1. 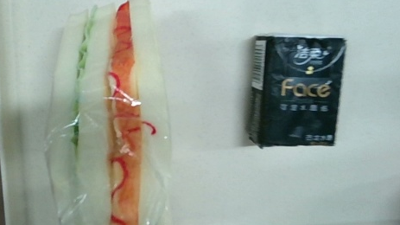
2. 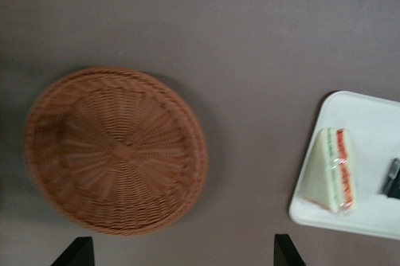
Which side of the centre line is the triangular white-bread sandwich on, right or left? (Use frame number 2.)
right
